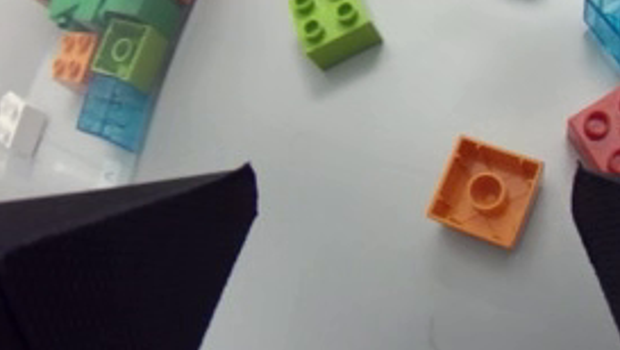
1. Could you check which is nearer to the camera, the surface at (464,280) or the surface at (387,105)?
The surface at (464,280)
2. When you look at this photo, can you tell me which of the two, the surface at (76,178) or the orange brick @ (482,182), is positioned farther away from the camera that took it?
The surface at (76,178)
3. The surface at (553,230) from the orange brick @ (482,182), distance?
About 0.035 m
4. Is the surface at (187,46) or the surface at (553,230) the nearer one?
The surface at (553,230)
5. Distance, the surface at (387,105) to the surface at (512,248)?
About 0.078 m
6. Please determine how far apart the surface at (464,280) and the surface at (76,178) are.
About 0.176 m
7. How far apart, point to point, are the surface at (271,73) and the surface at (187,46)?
About 0.060 m
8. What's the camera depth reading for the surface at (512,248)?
About 0.179 m
